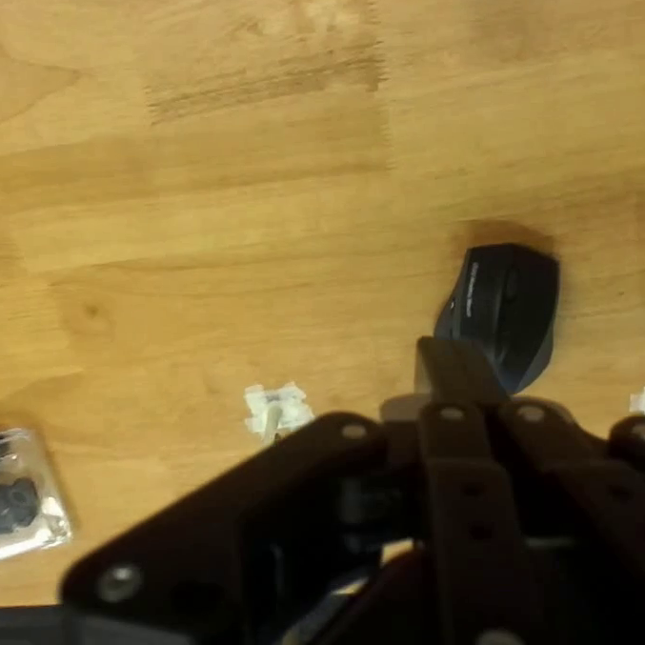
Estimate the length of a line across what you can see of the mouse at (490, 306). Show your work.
Physical size: about 6.2 cm
Edge pixels: (452, 290), (553, 334)
Size in pixels = sqrt((553 - 452)^2 + (334 - 290)^2) = 110 px
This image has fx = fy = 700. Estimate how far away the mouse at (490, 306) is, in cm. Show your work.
Depth = focal length * physical size / size in pixels = 700 * 6.2 / 110 = 39.5 cm
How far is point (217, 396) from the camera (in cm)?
48.2
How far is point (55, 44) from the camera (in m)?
0.390
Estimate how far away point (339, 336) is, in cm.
45.0
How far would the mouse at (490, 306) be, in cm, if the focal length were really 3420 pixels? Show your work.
Depth = focal length * physical size / size in pixels = 3420 * 6.2 / 110 = 192.8 cm
